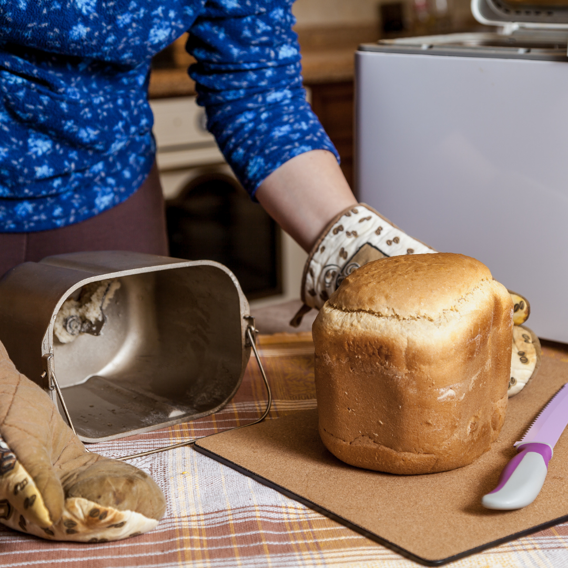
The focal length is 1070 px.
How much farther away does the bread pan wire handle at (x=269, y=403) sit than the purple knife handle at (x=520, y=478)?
0.143 m.
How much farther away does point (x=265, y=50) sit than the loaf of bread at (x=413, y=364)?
0.271 m.
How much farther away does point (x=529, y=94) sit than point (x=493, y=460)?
0.219 m.
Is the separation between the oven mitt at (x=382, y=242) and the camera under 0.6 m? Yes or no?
no
